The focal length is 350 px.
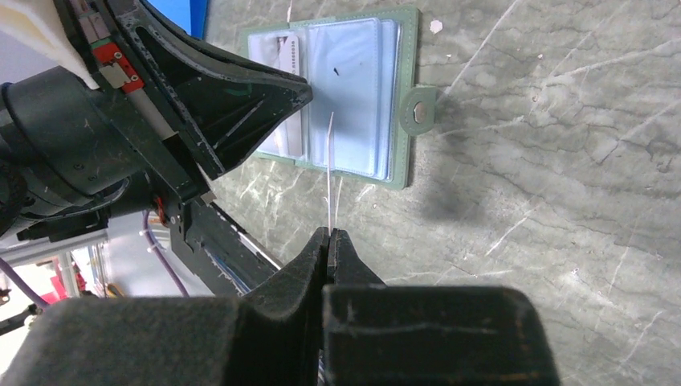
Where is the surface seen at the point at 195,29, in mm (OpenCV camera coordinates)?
(-139, -149, 319)

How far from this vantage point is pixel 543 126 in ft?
0.531

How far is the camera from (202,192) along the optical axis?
0.191 meters

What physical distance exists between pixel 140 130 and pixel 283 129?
128mm

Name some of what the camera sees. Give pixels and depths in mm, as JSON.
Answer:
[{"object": "sage-green card holder", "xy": [361, 80], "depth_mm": 214}]

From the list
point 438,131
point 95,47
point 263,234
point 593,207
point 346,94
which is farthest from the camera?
point 263,234

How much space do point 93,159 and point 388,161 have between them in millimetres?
155

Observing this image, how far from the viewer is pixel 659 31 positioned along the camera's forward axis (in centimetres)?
13.0

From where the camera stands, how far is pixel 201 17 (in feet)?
1.034

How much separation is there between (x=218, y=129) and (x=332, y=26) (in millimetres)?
98

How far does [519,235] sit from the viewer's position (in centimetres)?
18.0

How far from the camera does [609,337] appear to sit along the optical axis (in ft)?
0.537

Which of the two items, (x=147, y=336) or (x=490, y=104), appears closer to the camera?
(x=147, y=336)

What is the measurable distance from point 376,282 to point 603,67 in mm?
136

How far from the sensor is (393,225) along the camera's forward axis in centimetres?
23.3

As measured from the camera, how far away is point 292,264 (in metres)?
0.101

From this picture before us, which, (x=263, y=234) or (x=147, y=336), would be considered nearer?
(x=147, y=336)

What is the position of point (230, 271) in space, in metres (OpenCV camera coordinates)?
(-0.132, 0.091, 0.397)
